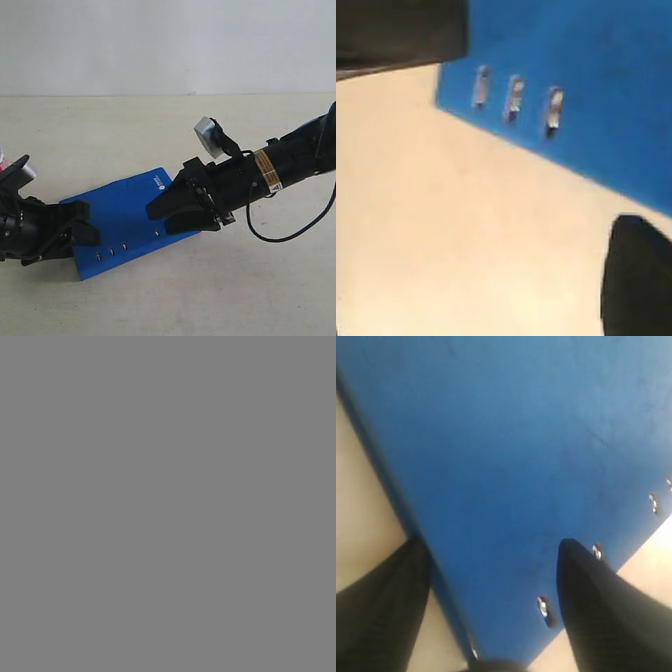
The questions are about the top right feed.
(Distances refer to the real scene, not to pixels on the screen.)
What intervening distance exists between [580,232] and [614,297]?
4.16 inches

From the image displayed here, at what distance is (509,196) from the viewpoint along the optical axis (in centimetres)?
25.1

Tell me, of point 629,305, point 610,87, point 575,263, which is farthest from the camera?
point 575,263

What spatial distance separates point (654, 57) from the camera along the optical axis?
15.6 centimetres

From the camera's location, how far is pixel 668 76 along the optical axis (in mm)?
153

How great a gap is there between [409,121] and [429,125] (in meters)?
0.02

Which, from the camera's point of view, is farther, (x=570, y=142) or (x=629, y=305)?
(x=570, y=142)

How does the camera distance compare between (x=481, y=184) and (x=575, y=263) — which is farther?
(x=481, y=184)

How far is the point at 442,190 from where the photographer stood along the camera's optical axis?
297mm

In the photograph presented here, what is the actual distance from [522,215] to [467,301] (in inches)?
2.13

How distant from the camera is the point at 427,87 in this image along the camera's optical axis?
0.31 m

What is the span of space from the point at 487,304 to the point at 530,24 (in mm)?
117

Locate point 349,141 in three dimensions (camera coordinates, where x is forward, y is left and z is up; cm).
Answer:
(39.8, 9.0, 1.5)

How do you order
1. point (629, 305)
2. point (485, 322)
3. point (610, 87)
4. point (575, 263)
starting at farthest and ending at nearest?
1. point (485, 322)
2. point (575, 263)
3. point (610, 87)
4. point (629, 305)

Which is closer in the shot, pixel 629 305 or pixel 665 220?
pixel 629 305

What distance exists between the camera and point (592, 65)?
0.567ft

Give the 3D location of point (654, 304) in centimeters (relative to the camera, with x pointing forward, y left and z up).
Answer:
(9.6, -2.0, -1.8)

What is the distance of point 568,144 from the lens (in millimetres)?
182

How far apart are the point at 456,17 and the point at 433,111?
0.10 meters

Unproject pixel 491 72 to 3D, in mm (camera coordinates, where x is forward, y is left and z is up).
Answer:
(210, 4, 29)

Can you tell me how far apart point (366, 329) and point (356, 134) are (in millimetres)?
105

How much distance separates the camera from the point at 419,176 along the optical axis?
316 mm

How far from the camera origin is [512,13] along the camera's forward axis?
0.20 metres
